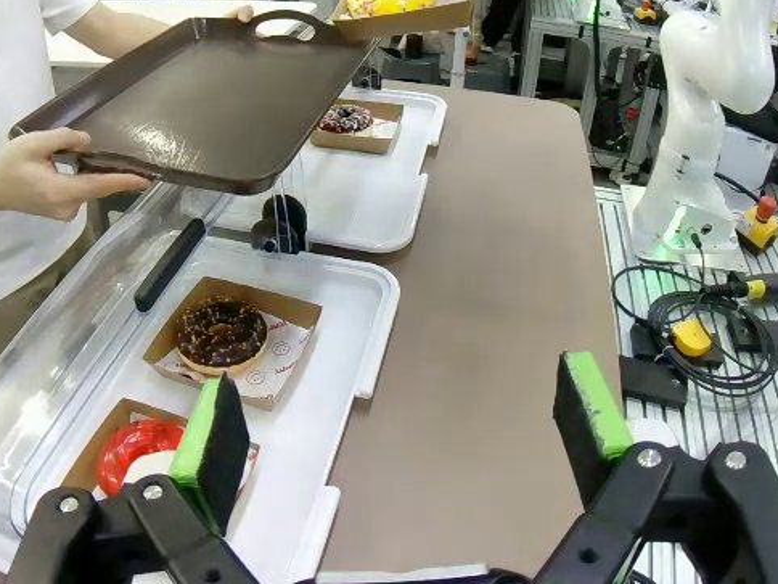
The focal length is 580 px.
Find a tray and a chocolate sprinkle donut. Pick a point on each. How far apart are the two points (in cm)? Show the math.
Tray: at (282, 518), depth ≈ 42.5 cm
Chocolate sprinkle donut: at (222, 333), depth ≈ 55.7 cm
Difference in the image plane ≈ 14.6 cm
Depth difference = 55.7 − 42.5 = 13.2 cm
Straight-line distance = √(difference in the image plane² + depth difference²) = √(14.6² + 13.2²) = 19.7 cm
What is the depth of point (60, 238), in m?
0.764
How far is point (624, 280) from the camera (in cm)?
88.8
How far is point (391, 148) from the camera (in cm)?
91.4
